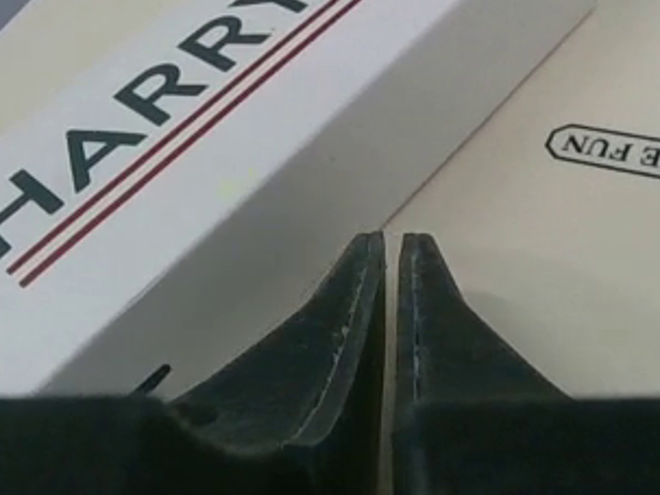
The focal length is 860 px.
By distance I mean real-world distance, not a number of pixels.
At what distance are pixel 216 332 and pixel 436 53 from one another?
0.209 ft

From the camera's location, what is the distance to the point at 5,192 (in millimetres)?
154

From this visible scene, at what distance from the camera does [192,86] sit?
15.8cm

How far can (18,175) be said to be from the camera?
15.6cm

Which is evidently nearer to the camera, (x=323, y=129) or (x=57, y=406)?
(x=57, y=406)

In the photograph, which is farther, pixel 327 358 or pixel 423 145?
pixel 423 145

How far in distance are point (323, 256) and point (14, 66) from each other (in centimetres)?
12.7

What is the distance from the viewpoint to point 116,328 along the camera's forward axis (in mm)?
134

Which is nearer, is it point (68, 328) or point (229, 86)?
point (68, 328)

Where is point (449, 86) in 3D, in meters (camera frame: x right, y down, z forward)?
(0.023, -0.031, 0.163)

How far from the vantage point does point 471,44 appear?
6.38 inches

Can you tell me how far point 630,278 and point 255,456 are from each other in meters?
0.117

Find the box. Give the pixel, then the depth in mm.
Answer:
(227, 116), 151 mm

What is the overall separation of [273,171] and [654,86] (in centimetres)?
8.3

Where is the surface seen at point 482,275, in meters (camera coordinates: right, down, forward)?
(0.028, 0.005, 0.157)

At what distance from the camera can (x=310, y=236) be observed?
0.155 meters

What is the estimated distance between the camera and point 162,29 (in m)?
0.172

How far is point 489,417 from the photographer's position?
0.035 meters
